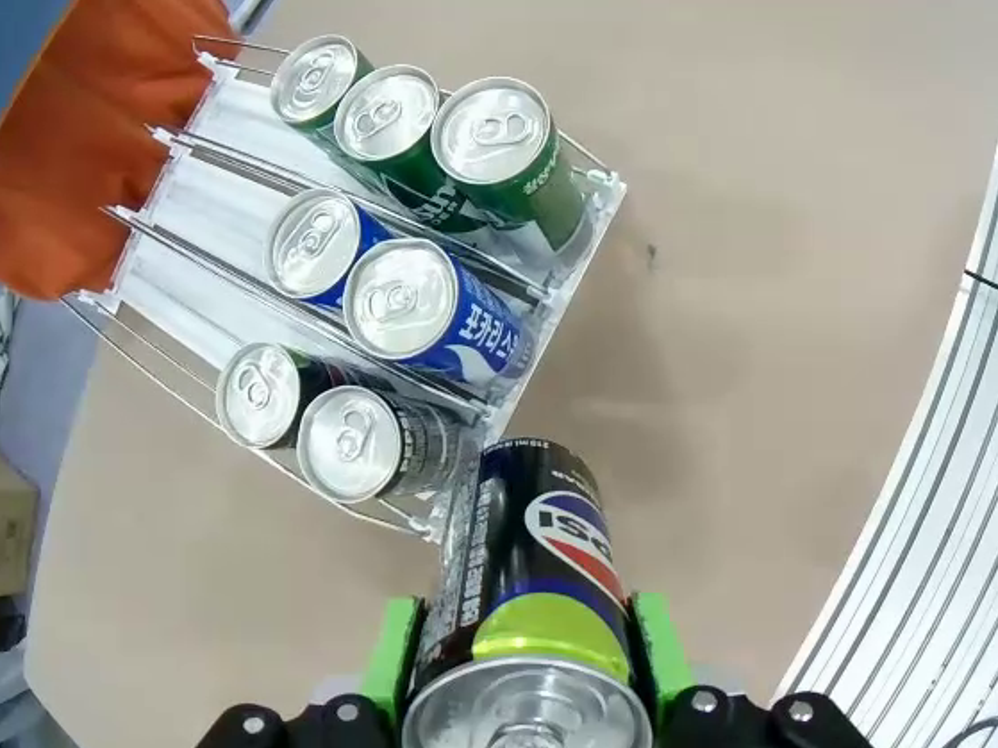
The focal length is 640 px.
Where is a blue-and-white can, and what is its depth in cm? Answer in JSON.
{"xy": [416, 309], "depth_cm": 25.7}
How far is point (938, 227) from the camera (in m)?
0.34
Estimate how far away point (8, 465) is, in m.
1.66
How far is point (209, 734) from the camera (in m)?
0.09
